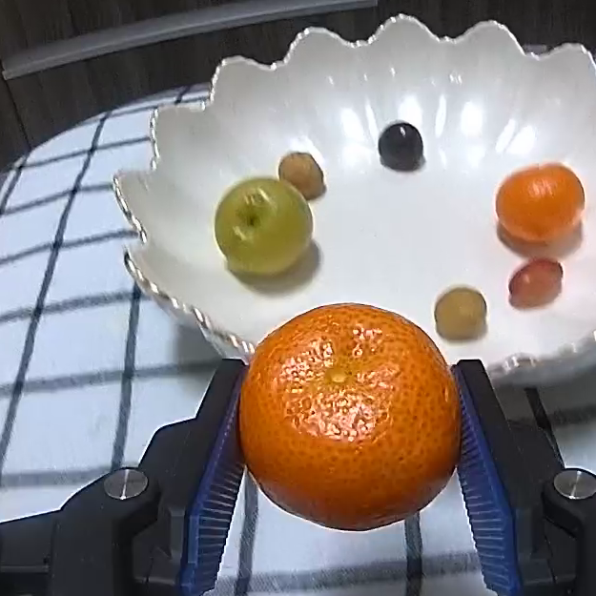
### The green apple — depth?
As far as I can tell, the green apple is 271 mm from the camera.

### Can I get the width of the mandarin seen at (347, 392)?
The width across the mandarin seen at (347, 392) works out to 40 mm.

### Can I get the width of the green apple?
Side to side, the width of the green apple is about 47 mm.

### Estimate depth: the white scalloped bowl.
Measured from the camera, the white scalloped bowl is 367 mm away.

